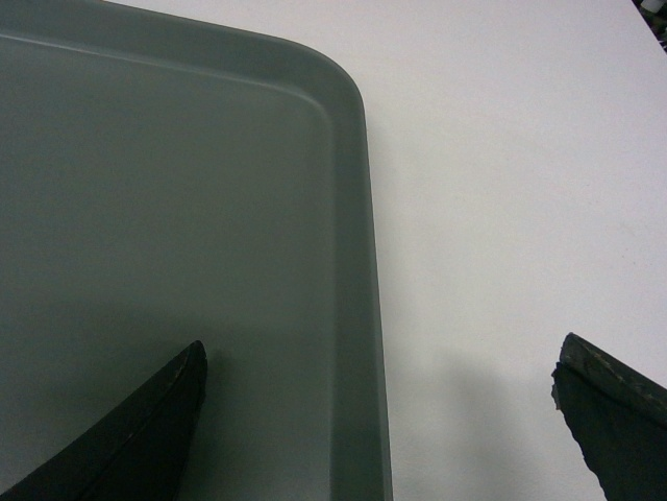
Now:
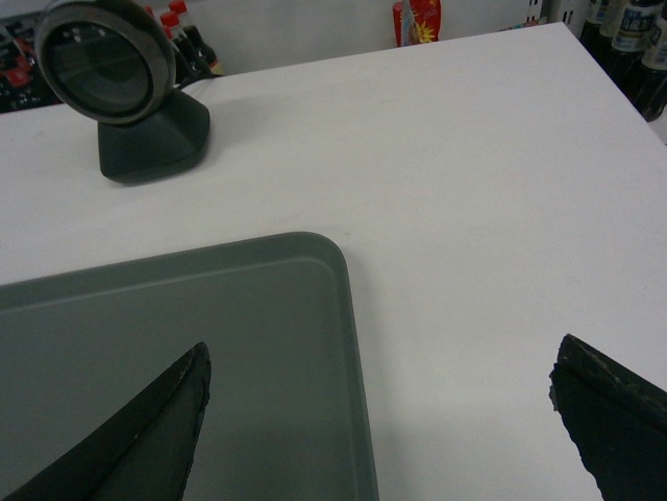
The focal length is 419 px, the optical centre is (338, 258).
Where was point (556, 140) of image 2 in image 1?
[613, 67]
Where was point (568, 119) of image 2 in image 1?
[626, 52]
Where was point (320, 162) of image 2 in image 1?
out of view
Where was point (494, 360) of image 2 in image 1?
[543, 278]
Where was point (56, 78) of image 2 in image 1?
out of view
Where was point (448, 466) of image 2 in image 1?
[476, 406]
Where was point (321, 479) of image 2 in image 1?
[271, 387]
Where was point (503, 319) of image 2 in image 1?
[555, 233]
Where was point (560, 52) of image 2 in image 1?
out of view
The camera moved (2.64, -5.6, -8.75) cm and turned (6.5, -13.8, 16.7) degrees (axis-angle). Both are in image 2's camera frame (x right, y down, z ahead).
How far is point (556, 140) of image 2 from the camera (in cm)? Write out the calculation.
In image 1: (613, 67)
Lens distortion: small
Corrected for the turn = (613, 67) rotated by (-6.5, 13.8, -16.7) degrees = (686, -3)
Shift in y = -3 − 140 = -143 px
Pixels from centre = -3 − 258 = -261 px
Depth = (focal length × move down − pixels from centre × move ahead) ÷ shift = (419 × (-5.6) − (-261) × (-8.75)) ÷ (-143) = (-2346.4 − 2283.75) ÷ (-143) = -4630.15 ÷ (-143) = 32.4 cm
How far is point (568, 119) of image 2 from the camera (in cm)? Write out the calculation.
In image 1: (626, 52)
Lens distortion: small
Corrected for the turn = (626, 52) rotated by (-6.5, 13.8, -16.7) degrees = (696, -24)
Shift in y = -24 − 119 = -143 px
Pixels from centre = -24 − 258 = -282 px
Depth = (focal length × move down − pixels from centre × move ahead) ÷ shift = (419 × (-5.6) − (-282) × (-8.75)) ÷ (-143) = (-2346.4 − 2467.5) ÷ (-143) = -4813.9 ÷ (-143) = 33.7 cm
